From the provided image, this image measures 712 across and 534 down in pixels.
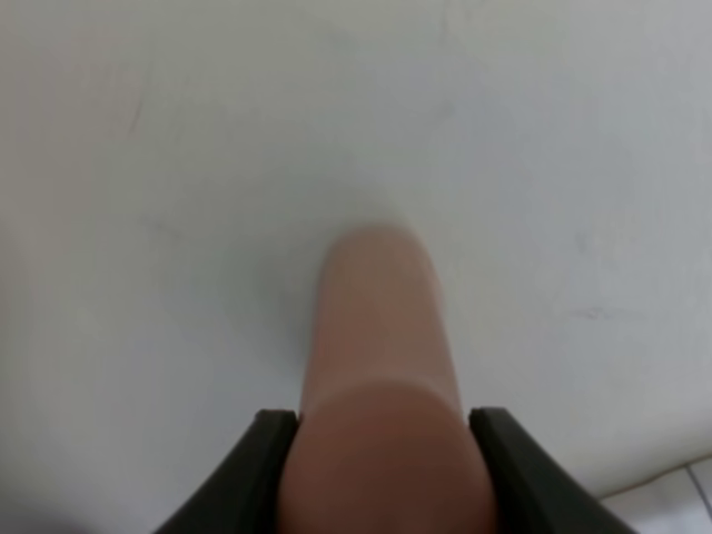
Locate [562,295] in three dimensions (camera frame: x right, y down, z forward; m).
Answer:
(0.049, 0.006, 0.167)

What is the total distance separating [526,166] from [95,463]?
0.482ft

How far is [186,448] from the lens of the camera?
0.633 ft

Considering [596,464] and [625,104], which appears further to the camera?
[596,464]

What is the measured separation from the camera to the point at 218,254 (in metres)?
0.173

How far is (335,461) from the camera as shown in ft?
0.307

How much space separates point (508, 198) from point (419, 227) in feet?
0.072

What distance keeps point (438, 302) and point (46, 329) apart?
4.23 inches

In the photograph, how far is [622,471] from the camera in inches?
7.12

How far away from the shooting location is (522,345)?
0.171 metres

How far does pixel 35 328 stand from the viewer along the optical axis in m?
0.187

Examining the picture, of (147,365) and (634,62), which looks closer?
(634,62)

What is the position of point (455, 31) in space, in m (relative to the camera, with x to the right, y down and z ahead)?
(0.021, -0.053, 0.150)

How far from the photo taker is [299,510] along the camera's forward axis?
0.300 ft

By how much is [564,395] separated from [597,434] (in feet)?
0.048

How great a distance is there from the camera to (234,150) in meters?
0.163

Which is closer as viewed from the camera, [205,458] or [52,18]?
[52,18]

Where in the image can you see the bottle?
(384, 379)
